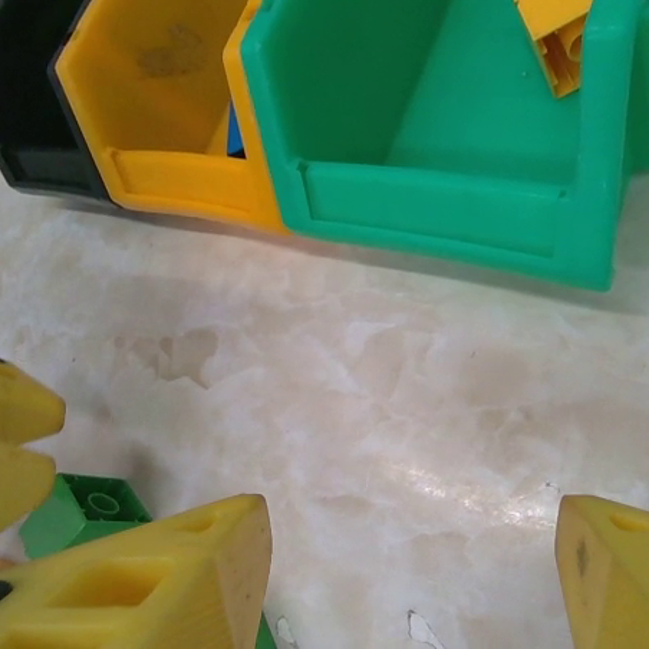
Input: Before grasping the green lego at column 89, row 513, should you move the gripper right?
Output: nope
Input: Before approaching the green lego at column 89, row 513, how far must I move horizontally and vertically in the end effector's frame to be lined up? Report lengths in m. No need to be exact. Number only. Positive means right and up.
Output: [-0.13, -0.10]
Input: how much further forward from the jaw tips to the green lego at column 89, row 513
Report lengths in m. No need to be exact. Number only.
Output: 0.10
